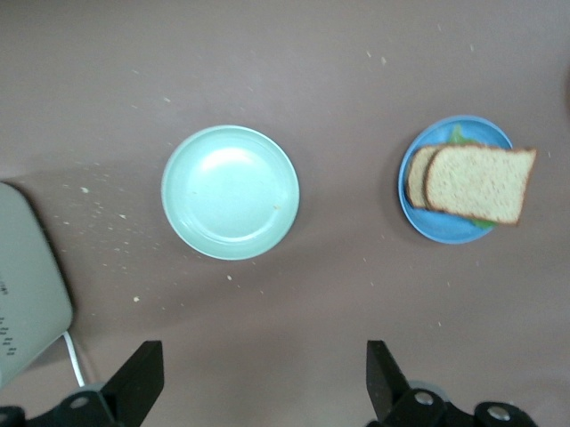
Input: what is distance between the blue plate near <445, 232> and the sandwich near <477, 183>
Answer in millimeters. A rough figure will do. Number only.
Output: 99
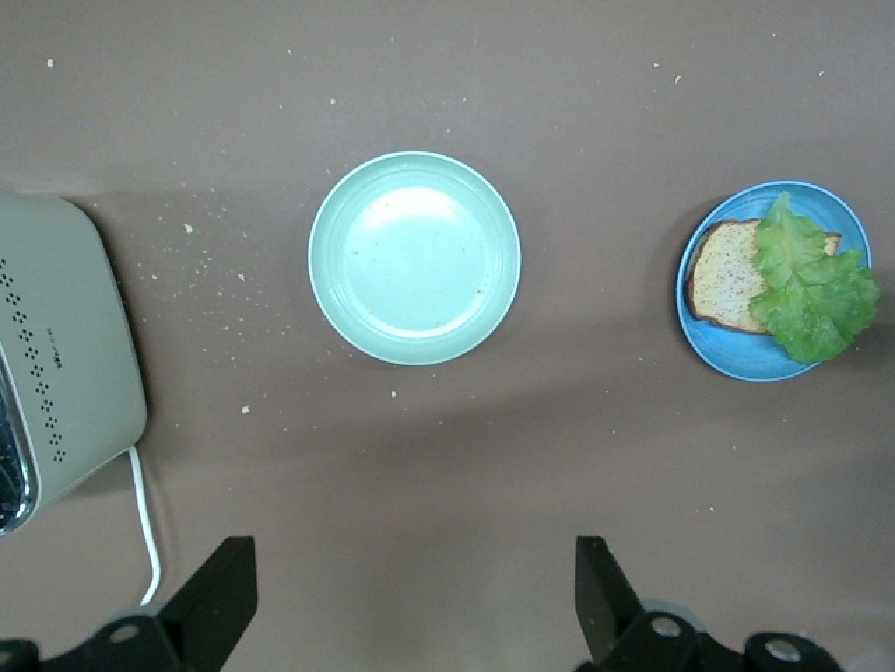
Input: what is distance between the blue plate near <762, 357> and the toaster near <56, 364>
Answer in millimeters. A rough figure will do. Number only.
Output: 638
